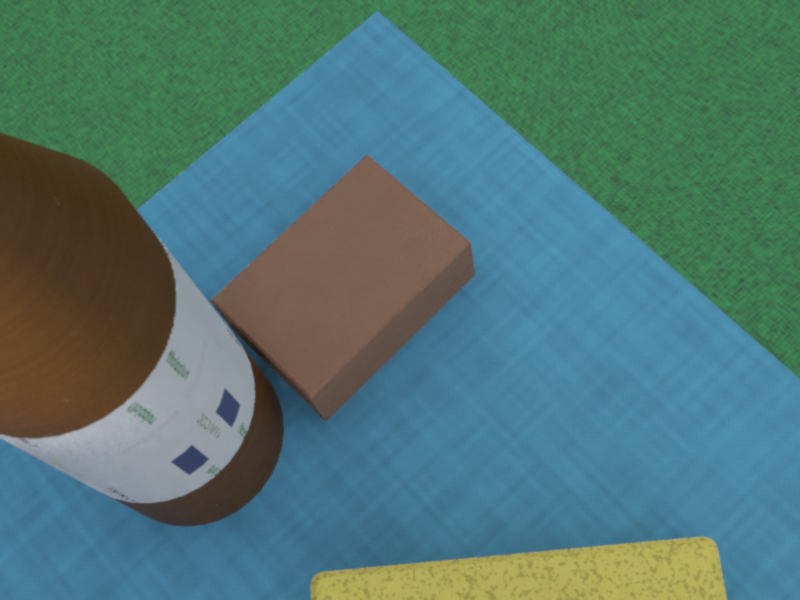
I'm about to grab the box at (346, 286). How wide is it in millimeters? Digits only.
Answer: 71
